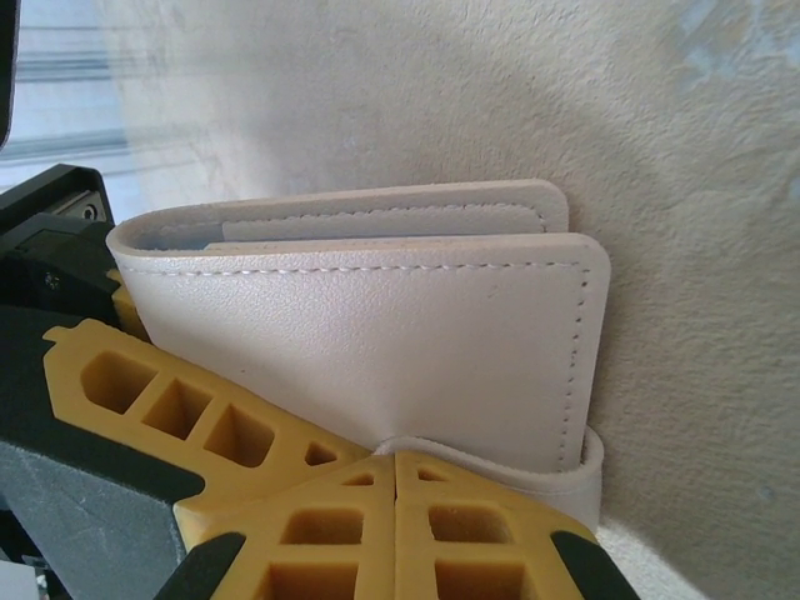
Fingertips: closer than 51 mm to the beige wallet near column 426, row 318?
Yes
